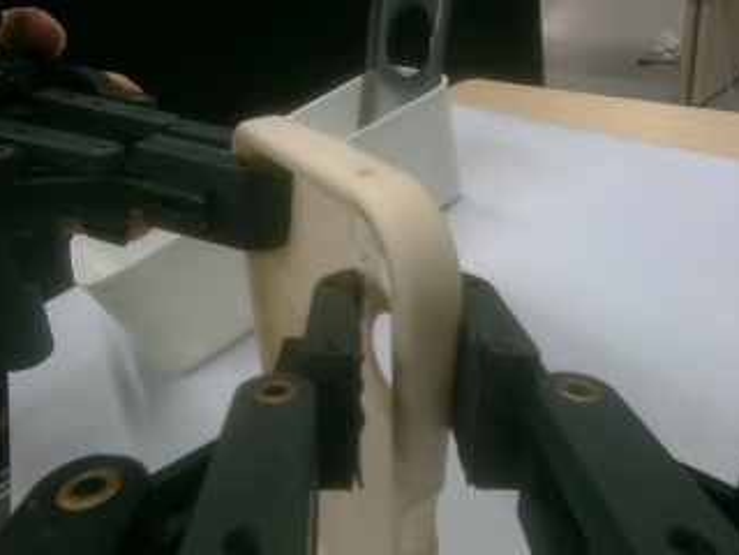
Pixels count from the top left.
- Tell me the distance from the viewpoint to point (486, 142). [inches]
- 18.0 inches
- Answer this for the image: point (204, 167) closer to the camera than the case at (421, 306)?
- No
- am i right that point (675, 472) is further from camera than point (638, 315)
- No
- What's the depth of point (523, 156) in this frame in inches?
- 16.7 inches
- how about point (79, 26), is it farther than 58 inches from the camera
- No
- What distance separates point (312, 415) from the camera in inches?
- 2.4 inches
